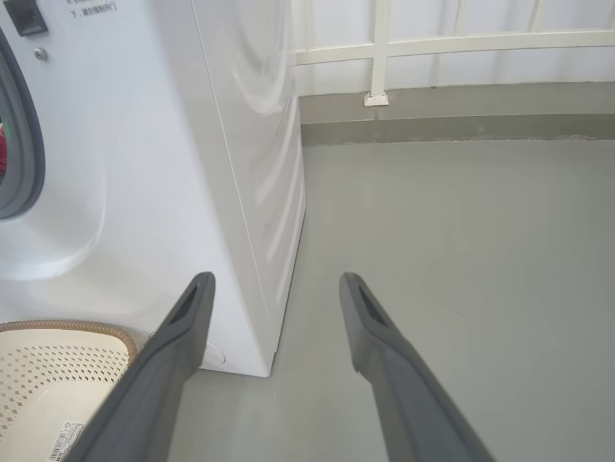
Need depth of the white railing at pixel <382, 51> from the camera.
around 86.4 cm

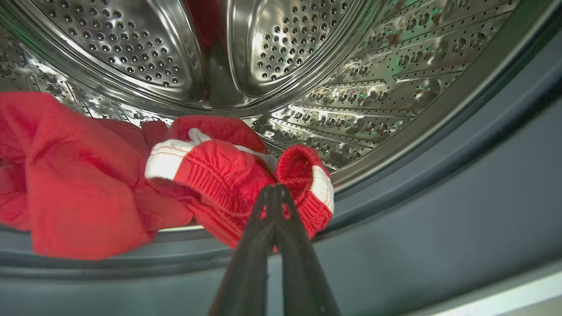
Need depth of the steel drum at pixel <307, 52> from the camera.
around 35.3 cm

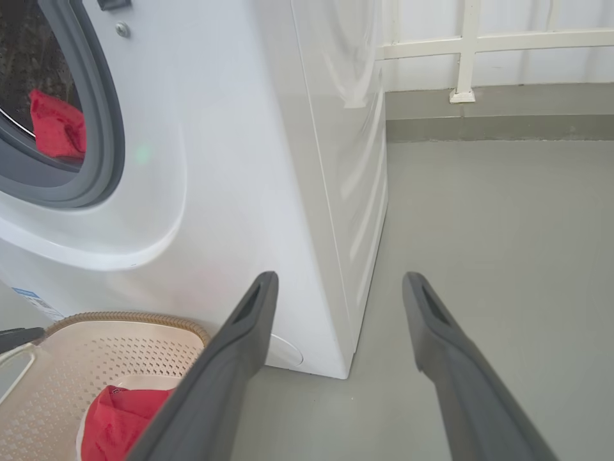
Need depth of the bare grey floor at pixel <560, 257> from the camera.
around 49.6 cm

